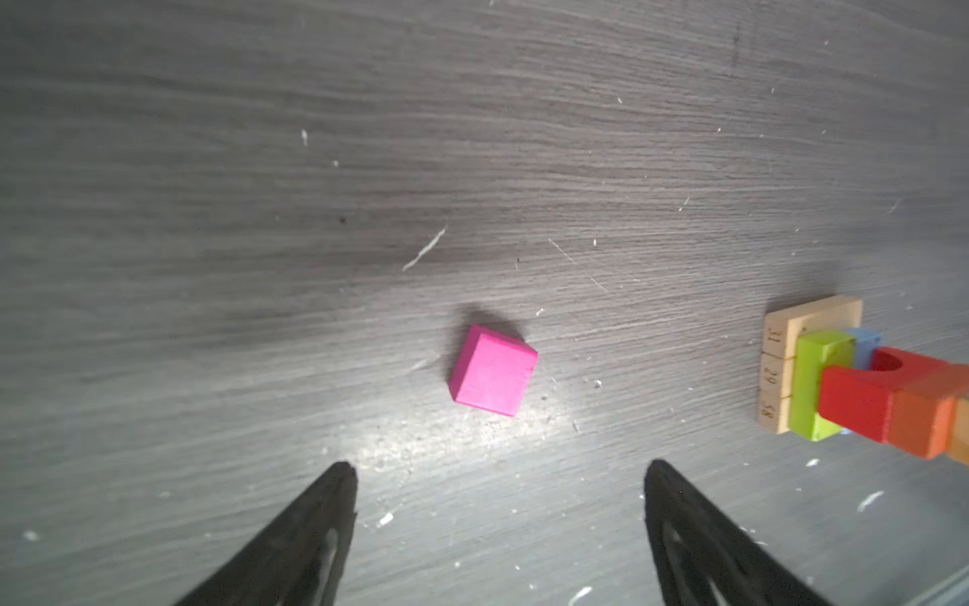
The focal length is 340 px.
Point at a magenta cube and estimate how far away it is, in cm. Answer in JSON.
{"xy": [492, 371], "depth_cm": 14.3}
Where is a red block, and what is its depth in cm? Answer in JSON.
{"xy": [859, 399], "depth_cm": 18.4}
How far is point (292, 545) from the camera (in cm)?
6.9
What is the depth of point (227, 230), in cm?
11.7
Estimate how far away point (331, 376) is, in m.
0.14
